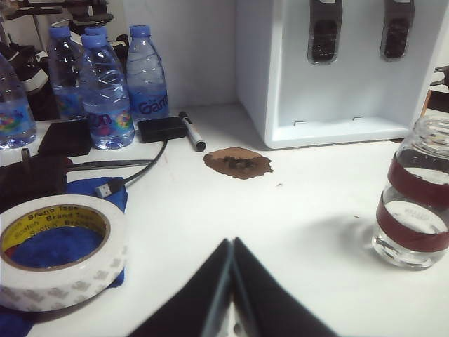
how long the bottle at pixel (103,86) is? 16.7 centimetres
